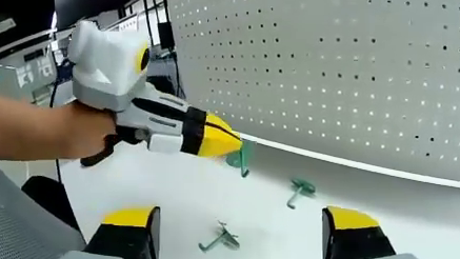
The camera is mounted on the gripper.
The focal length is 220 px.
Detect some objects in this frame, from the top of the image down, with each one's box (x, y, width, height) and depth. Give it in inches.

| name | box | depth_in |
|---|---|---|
| green plastic hook | [286, 178, 30, 32] | 11.8 |
| green plastic hook | [198, 221, 42, 32] | 9.6 |

